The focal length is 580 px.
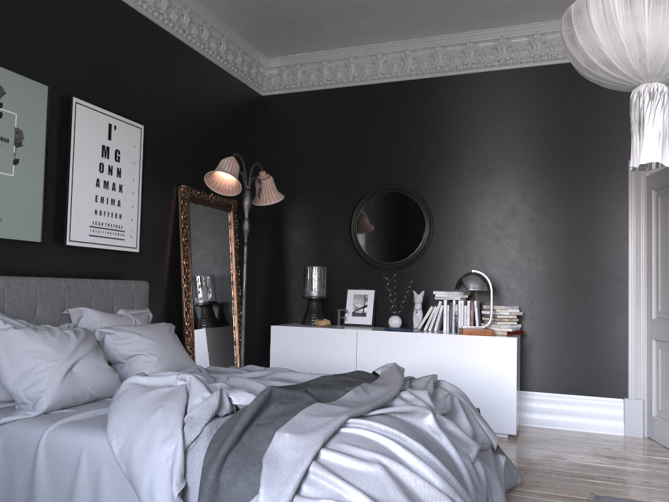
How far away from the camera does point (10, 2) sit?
368 centimetres

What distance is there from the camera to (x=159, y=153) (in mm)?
5064

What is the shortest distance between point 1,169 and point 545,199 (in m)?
4.61

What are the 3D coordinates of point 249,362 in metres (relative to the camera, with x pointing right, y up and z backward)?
(-0.96, -1.13, -6.58)

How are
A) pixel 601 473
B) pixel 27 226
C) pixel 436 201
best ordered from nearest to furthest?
pixel 27 226
pixel 601 473
pixel 436 201

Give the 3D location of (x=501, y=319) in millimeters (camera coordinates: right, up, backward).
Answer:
(1552, -527, -5385)

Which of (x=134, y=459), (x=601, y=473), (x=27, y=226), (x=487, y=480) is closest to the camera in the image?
(x=134, y=459)

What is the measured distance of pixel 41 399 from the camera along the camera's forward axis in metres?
2.98

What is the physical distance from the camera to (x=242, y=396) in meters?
2.84

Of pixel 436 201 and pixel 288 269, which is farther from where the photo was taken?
pixel 288 269

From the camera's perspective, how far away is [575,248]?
553 cm

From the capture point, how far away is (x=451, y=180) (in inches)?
236

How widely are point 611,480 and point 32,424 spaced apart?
364cm

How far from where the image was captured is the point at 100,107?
4.33 metres

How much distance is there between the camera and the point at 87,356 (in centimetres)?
331

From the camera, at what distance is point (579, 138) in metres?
5.56

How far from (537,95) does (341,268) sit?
2.66 metres

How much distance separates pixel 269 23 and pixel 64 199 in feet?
9.46

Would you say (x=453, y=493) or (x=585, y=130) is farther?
(x=585, y=130)

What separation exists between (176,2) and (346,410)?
4.19m

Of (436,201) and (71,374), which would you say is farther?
(436,201)

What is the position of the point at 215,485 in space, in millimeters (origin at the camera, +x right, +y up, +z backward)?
(-457, -854, -2222)

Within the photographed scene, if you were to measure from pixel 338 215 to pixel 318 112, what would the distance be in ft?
3.95
